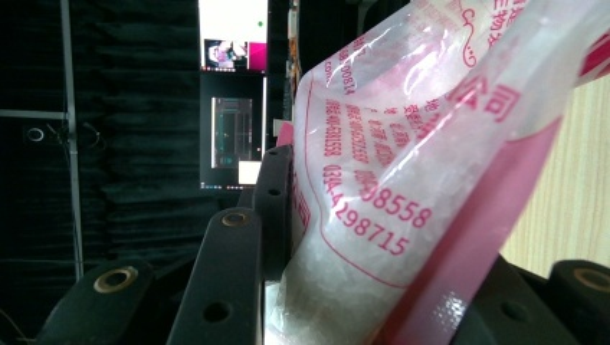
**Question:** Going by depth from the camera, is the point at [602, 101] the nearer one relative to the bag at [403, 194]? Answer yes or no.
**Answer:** No.

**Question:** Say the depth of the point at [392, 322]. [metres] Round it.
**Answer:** 0.07 metres.

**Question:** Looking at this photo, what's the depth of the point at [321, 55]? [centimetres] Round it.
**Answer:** 125 centimetres.

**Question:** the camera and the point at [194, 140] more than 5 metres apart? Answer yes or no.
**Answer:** No.

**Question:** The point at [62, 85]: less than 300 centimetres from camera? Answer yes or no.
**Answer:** Yes.

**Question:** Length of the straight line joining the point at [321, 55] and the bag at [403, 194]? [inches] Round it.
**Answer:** 51 inches.

